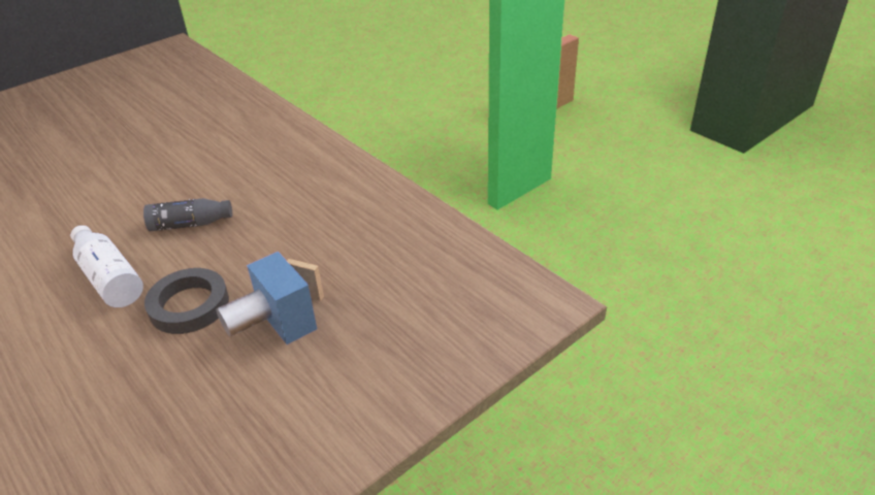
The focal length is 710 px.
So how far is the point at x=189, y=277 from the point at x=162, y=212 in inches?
6.4 in

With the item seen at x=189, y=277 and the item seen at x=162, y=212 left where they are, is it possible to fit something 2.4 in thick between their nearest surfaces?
yes

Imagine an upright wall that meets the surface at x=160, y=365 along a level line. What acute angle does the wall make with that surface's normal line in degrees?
0°

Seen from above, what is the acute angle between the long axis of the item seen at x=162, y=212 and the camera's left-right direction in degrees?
8°

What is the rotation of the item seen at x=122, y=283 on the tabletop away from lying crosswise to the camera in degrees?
50°

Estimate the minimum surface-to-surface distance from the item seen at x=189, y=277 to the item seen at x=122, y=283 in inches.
0.6 in

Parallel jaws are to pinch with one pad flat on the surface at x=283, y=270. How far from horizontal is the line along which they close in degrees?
90°

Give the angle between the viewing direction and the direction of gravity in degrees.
50°

